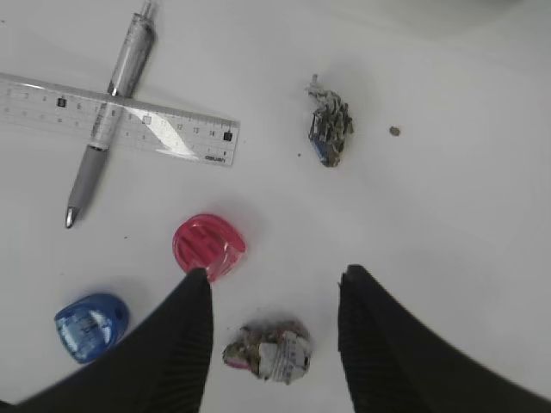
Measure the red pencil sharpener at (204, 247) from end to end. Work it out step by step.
Real span: about 3.9 cm
Opposite edges: (183, 270), (229, 223)
Apparent span = sqrt((229 - 183)^2 + (270 - 223)^2) = 66 px
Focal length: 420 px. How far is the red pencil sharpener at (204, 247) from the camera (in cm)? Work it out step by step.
Distance = focal length * real span / apparent span = 420 * 3.9 / 66 = 24.8 cm
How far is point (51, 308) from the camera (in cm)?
28.4
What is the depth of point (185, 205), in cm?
27.1
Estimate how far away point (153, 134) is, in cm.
26.3
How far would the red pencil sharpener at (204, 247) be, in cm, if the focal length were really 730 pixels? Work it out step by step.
Distance = focal length * real span / apparent span = 730 * 3.9 / 66 = 43.1 cm
